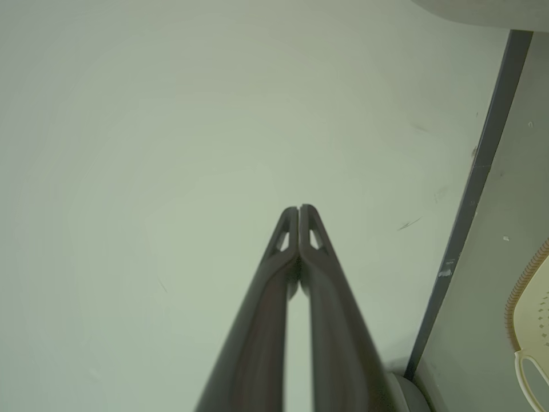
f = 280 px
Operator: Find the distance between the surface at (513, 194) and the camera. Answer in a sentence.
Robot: The surface at (513, 194) lies at roughly 534mm from the camera.
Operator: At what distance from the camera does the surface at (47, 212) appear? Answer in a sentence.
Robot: The surface at (47, 212) is at a depth of 556mm.
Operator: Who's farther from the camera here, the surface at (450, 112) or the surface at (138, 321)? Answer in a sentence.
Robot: Between the surface at (138, 321) and the surface at (450, 112), the one that lies farther from the camera is the surface at (138, 321).
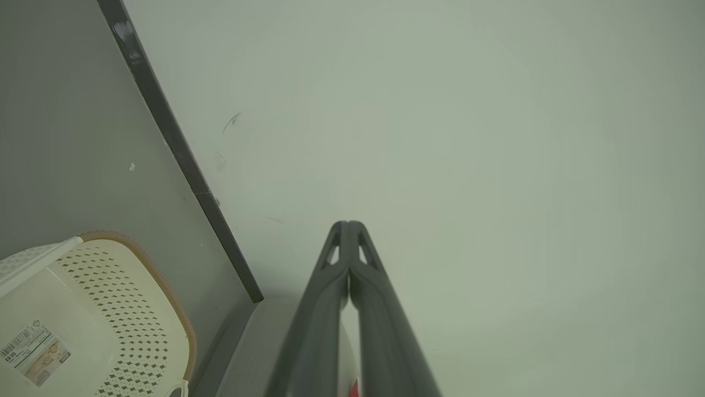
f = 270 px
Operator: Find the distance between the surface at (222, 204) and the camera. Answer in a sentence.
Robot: The surface at (222, 204) lies at roughly 684mm from the camera.
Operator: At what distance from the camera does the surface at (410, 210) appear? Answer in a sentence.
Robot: The surface at (410, 210) is at a depth of 622mm.
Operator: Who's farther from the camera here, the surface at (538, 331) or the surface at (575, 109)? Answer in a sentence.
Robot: Between the surface at (575, 109) and the surface at (538, 331), the one that lies farther from the camera is the surface at (538, 331).
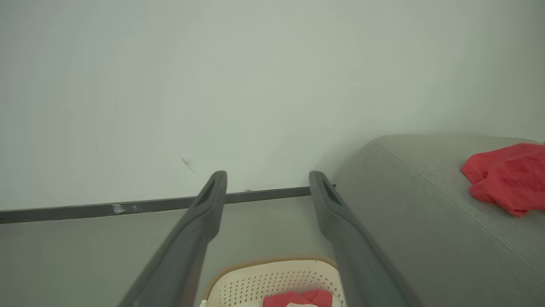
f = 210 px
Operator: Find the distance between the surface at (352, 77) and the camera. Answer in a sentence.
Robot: The surface at (352, 77) lies at roughly 565mm from the camera.
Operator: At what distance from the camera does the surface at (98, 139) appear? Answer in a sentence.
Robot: The surface at (98, 139) is at a depth of 470mm.
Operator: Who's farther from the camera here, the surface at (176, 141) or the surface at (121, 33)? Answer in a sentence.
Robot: Between the surface at (121, 33) and the surface at (176, 141), the one that lies farther from the camera is the surface at (176, 141).
